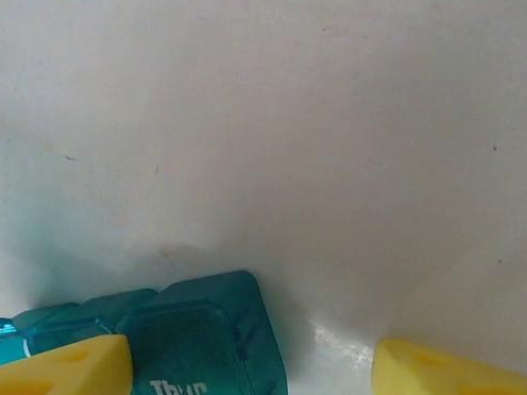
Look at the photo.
alignment move for the teal organiser @ (209, 393)?
left by 0.9 centimeters, down by 0.3 centimeters
Depth of the teal organiser @ (209, 393) from the viewer?
1) 14.2 centimeters 2) 8.8 centimeters
2
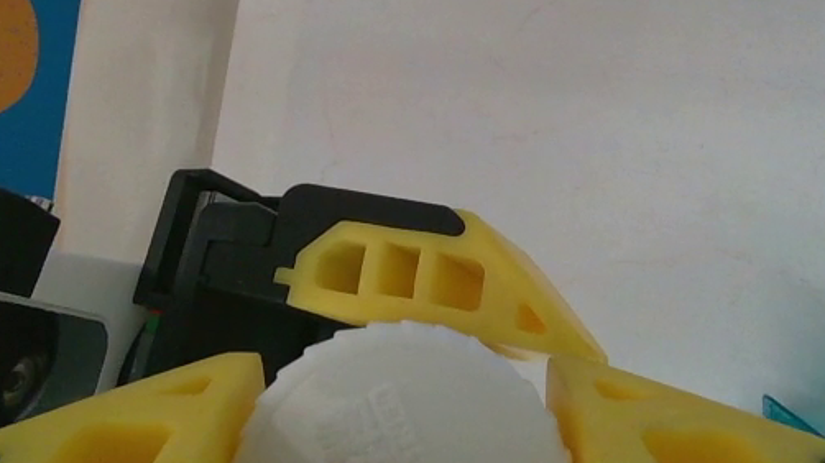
Depth of the white cap @ (396, 439) from the viewer?
1) 11.1 centimeters 2) 7.1 centimeters
2
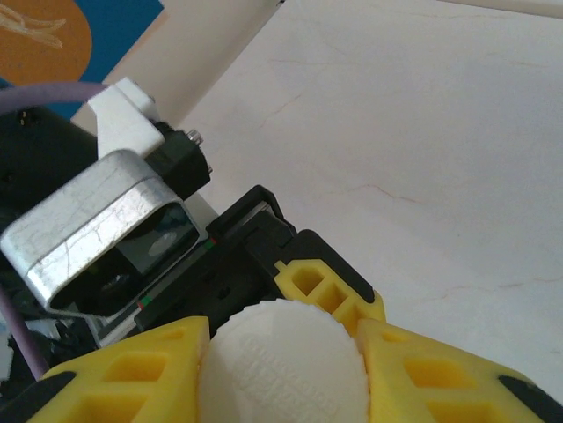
Depth of the white ribbed plastic screw cap @ (282, 363) from the viewer?
1) 7.4 centimeters 2) 4.4 centimeters
1
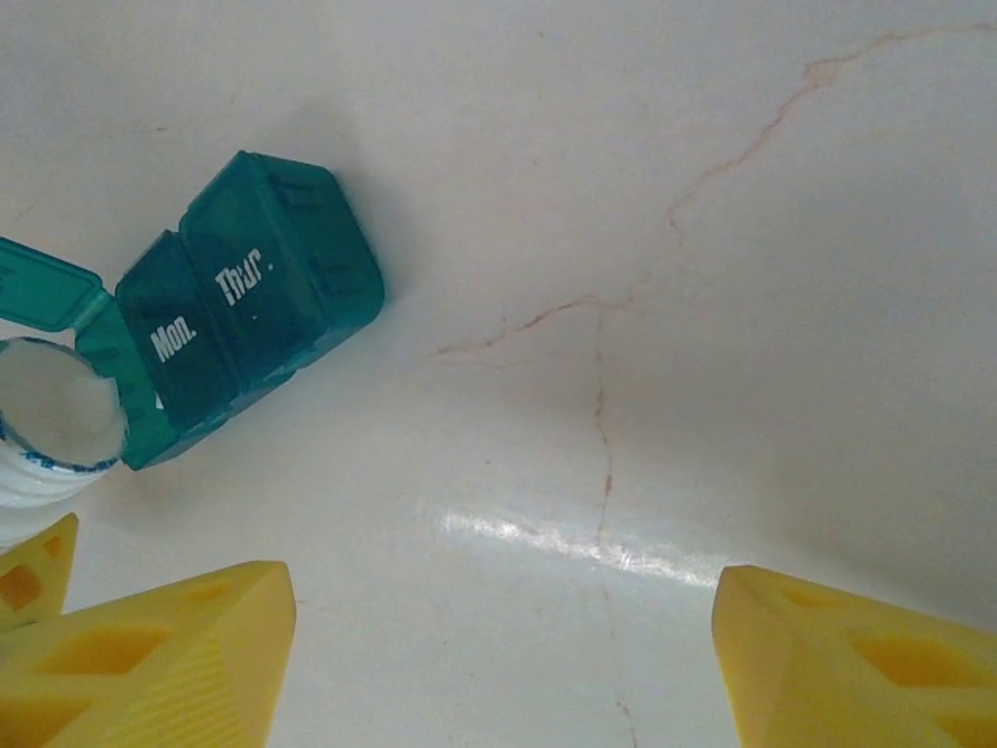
Depth of the teal organiser @ (265, 279) from the viewer?
1) 11.7 centimeters 2) 5.6 centimeters
1
